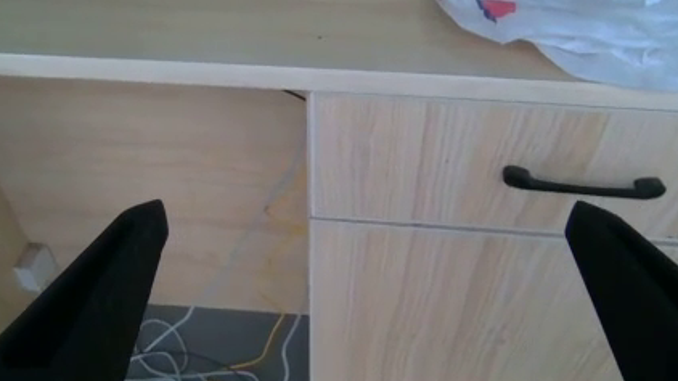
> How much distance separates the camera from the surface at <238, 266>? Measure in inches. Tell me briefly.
Along the camera's viewing axis, the surface at <238, 266> is 49.4 inches out.
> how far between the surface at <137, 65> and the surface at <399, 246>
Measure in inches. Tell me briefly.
The 3D distance between the surface at <137, 65> and the surface at <399, 246> comes to 10.9 inches.
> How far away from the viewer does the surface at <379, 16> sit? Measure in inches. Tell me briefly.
In camera coordinates, the surface at <379, 16> has a depth of 18.8 inches.
